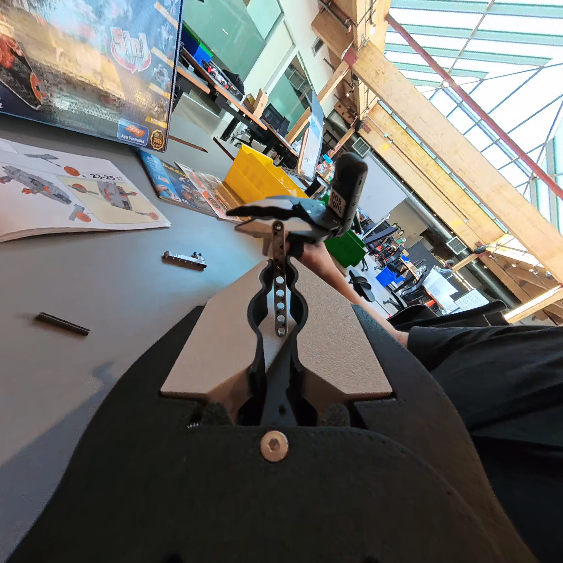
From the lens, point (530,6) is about 392 cm away.
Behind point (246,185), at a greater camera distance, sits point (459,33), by 426 cm.
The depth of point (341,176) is 32 cm.
